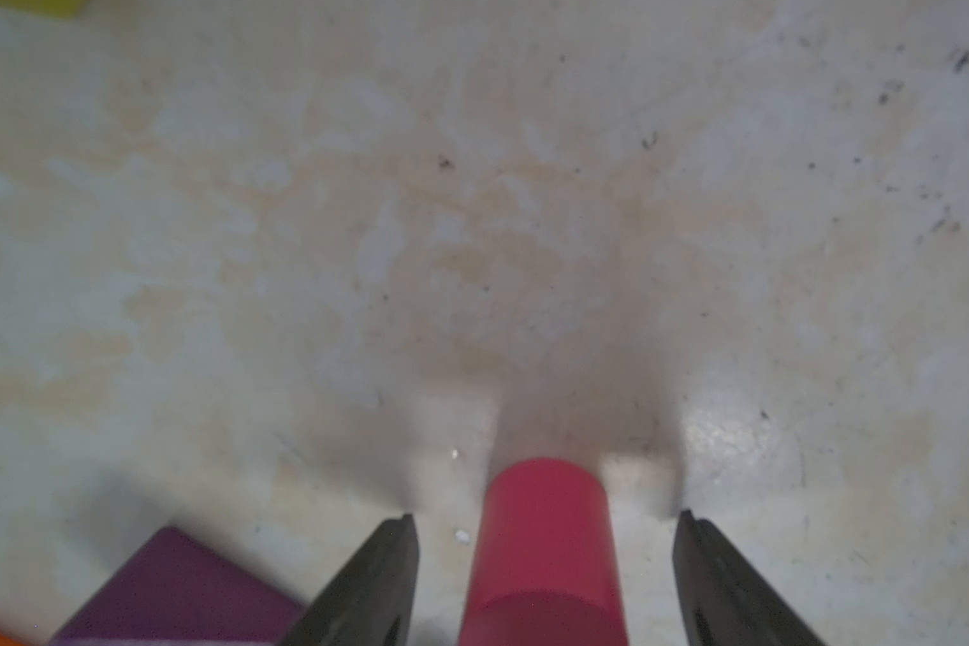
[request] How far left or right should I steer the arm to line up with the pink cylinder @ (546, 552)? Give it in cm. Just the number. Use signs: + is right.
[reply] 0.2
